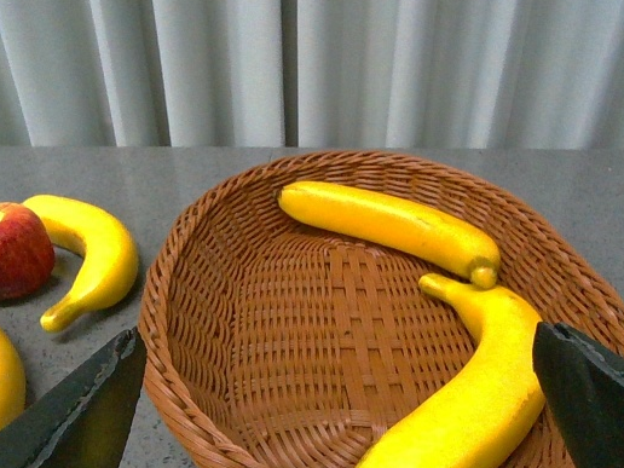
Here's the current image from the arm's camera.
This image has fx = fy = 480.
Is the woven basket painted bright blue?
No, it's brown.
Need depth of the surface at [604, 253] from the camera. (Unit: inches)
16.7 inches.
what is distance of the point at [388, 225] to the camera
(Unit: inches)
14.8 inches.
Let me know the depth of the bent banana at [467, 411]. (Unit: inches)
8.5 inches.
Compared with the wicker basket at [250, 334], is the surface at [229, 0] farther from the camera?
Yes.
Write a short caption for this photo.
Robot gripper over a basket of fruit
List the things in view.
Wicker basket, bananas, red fruit, partly visible yellow object, gripper fingers, grey tabletop, pale curtain
